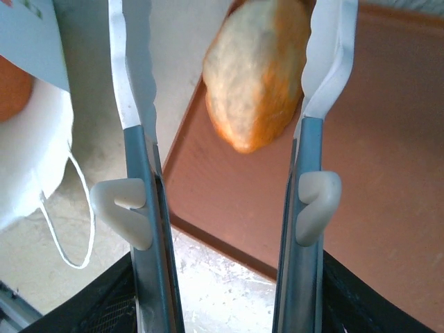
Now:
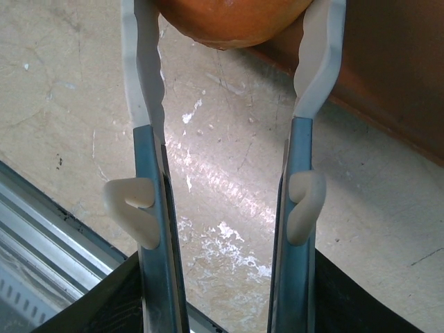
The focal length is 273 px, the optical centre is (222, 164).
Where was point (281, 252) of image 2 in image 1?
on the gripper
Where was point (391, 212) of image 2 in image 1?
out of view
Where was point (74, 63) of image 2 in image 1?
[119, 257]
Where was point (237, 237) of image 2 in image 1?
out of view
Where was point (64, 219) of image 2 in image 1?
out of view
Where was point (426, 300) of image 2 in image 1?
out of view
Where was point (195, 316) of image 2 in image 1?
out of view
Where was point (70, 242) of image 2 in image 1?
out of view
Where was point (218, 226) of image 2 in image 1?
out of view
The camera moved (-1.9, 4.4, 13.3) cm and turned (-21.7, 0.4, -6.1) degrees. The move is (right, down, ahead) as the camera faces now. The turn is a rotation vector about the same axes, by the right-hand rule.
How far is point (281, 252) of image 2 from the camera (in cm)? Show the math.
Same point in image 1: it moves with the camera, so can't triangulate
Depth ~ 7.4 cm
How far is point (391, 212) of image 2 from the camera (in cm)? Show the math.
Same point in image 1: out of view, so can't triangulate
Depth ~ 15.4 cm
